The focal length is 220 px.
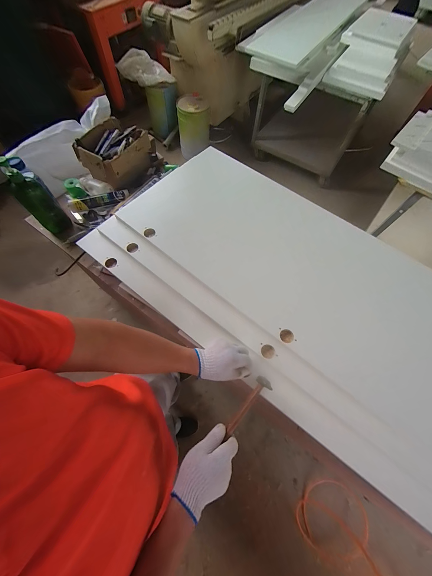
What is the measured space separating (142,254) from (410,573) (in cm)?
203.8

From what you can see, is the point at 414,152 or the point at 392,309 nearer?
the point at 392,309

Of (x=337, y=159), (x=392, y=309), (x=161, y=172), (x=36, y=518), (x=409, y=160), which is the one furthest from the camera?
(x=337, y=159)

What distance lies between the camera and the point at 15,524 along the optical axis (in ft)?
0.576

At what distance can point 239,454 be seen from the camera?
1279 mm

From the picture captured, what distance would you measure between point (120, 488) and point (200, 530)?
52.17 inches

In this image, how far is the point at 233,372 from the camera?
532 mm

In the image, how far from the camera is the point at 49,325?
0.992 feet

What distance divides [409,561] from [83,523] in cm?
187.8

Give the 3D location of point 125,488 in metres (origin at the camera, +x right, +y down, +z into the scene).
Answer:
(-0.119, 0.263, 0.290)

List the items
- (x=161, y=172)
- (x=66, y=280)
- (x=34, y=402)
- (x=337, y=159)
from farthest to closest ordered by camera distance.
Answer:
1. (x=337, y=159)
2. (x=66, y=280)
3. (x=161, y=172)
4. (x=34, y=402)

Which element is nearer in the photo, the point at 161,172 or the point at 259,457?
the point at 161,172

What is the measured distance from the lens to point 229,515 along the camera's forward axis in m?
1.168

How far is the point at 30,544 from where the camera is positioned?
0.178m

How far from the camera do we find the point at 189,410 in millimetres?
1360

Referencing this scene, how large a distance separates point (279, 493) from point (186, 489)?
46.09 inches

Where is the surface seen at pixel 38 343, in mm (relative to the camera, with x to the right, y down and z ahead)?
(-231, 72, 289)

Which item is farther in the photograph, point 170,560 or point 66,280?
point 66,280

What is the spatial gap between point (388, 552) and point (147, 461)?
1.745m

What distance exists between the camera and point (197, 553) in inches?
43.20

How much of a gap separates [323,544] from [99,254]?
1754 millimetres

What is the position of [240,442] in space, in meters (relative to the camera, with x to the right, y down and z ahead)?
(0.144, 0.903, 1.297)

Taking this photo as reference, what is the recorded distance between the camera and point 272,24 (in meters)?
1.574
